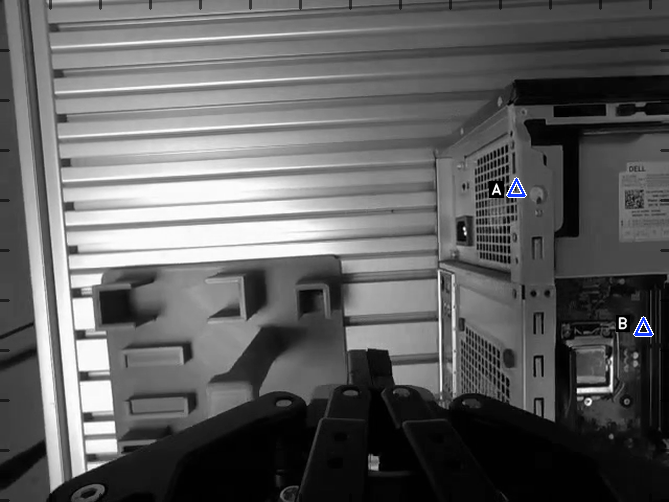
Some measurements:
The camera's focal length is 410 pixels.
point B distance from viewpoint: 36.6 cm
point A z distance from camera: 20.6 cm
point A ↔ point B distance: 26.2 cm
